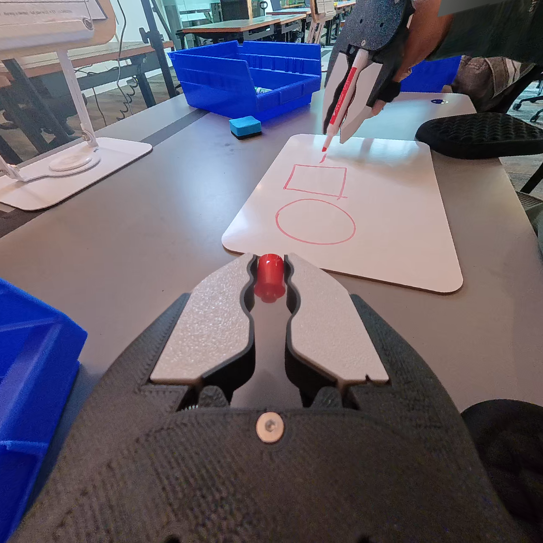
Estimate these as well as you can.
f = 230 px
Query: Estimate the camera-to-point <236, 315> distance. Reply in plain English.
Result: About 8.4cm from the camera.
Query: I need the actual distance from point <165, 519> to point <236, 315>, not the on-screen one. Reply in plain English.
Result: Approximately 5.3cm.
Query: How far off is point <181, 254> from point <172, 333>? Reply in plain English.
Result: Best guess: 17.7cm.
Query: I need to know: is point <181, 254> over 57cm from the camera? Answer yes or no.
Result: No.
